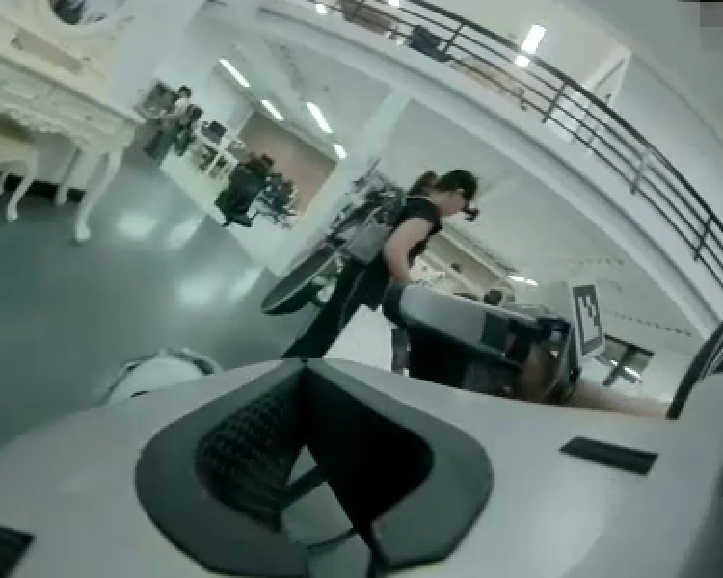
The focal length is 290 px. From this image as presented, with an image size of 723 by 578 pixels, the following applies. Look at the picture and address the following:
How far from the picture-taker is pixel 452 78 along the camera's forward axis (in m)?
2.465

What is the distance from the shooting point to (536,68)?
2709 mm

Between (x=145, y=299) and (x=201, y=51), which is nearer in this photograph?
(x=145, y=299)

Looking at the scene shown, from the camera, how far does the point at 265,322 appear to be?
209.5 centimetres

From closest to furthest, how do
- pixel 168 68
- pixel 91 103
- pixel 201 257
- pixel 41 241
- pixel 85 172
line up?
pixel 91 103
pixel 41 241
pixel 85 172
pixel 201 257
pixel 168 68

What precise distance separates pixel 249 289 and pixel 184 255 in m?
0.616

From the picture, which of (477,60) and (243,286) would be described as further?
(477,60)

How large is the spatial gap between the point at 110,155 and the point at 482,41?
405.5 centimetres

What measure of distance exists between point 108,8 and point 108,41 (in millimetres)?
176

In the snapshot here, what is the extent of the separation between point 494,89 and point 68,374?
4.123 meters

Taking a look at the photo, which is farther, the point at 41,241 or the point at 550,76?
the point at 550,76

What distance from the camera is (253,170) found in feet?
11.494

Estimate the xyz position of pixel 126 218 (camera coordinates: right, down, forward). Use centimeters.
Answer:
(-172.2, -45.0, 166.6)

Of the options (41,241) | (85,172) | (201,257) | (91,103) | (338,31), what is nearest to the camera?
(91,103)

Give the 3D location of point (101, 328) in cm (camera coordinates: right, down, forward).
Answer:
(-105.5, 22.7, 93.9)

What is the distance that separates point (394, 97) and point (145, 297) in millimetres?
2895

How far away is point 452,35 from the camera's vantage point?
267.6 centimetres

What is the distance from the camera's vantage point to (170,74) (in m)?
3.183

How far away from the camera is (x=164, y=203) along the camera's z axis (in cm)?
244.1

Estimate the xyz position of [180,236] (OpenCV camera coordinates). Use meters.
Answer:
(-1.534, -0.403, 2.145)

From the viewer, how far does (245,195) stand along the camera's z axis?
354.3 cm

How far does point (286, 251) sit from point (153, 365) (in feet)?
7.747

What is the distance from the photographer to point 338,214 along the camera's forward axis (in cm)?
303.5
